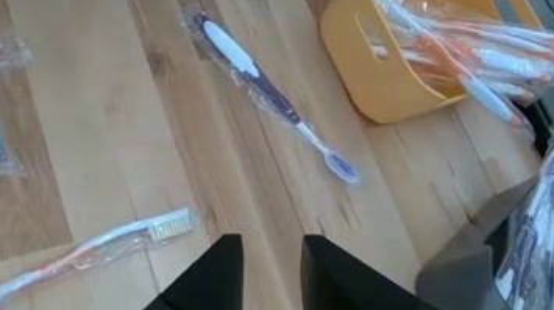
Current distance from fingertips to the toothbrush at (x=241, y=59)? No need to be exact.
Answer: ~32 centimetres
